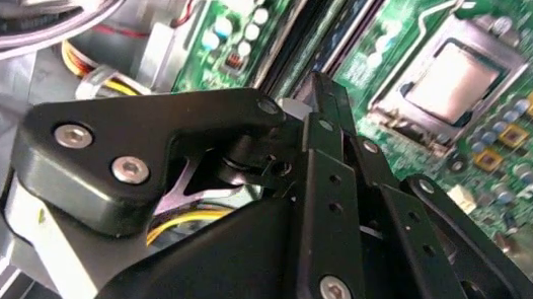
Please work out how wide the processor socket at (462, 69) is.
[A] 8.5 cm
[B] 5.6 cm
B
Depth estimate for the processor socket at (462, 69), please.
[A] 18.6 cm
[B] 12.0 cm
A
